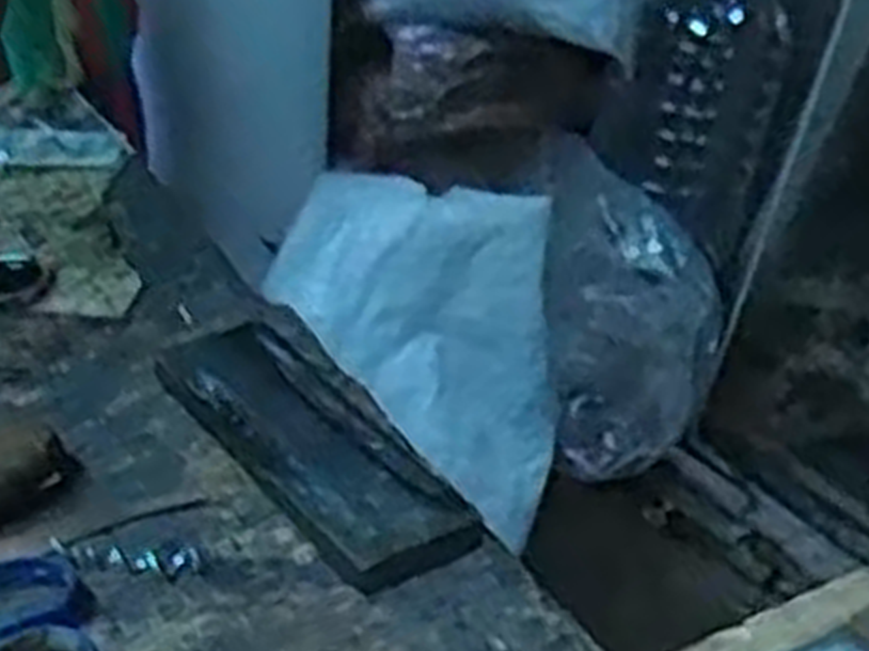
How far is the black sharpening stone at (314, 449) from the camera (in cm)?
54.6
